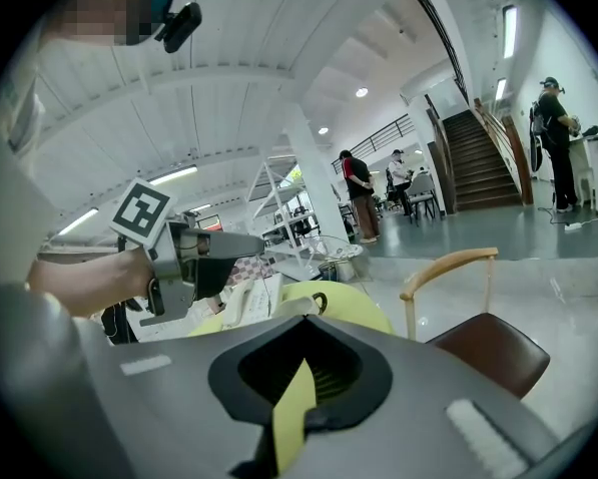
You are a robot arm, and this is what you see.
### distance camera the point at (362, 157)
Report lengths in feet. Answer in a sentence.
It's roughly 19.8ft from the lens.

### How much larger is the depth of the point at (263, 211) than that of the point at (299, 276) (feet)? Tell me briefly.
2.5ft.

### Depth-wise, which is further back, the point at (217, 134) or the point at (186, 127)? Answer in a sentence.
The farther one is the point at (217, 134).

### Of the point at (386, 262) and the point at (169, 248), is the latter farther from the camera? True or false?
false

